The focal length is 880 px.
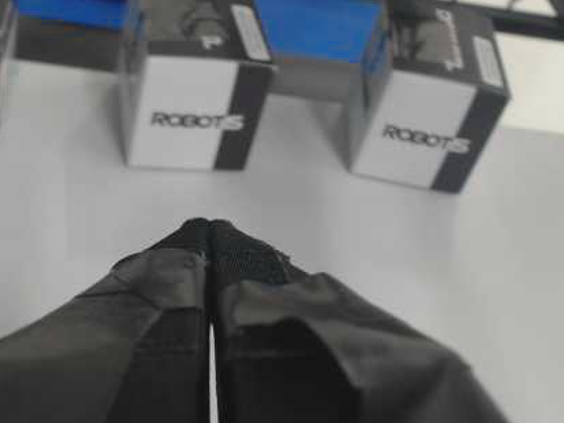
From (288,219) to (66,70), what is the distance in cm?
12.4

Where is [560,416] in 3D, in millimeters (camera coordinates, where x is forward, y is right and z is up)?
(308, 96, -71)

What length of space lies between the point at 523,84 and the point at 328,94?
1.283 metres

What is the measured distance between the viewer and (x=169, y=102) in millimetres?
330

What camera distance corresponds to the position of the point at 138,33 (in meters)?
0.334

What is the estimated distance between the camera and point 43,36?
1.840ft

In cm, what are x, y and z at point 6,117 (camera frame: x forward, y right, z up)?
(35.1, -11.2, 3.9)

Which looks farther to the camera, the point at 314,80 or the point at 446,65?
the point at 314,80

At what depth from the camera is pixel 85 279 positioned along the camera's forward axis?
0.299 metres

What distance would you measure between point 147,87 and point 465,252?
0.474 ft

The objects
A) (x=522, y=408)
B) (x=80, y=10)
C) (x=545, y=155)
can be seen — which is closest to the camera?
(x=522, y=408)

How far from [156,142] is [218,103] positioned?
29 millimetres

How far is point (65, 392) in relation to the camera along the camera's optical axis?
0.074m

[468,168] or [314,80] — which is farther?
[314,80]

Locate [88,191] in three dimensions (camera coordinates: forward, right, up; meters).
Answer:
(0.332, -0.074, 0.008)

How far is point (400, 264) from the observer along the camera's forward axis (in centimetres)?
34.6

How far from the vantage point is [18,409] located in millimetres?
71

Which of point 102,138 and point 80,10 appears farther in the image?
point 80,10

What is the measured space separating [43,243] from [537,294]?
19.2 cm

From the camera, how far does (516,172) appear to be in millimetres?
413

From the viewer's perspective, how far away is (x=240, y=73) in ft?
1.073

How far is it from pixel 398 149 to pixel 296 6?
50.5 cm

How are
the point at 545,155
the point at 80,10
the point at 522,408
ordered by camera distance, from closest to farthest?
the point at 522,408
the point at 545,155
the point at 80,10
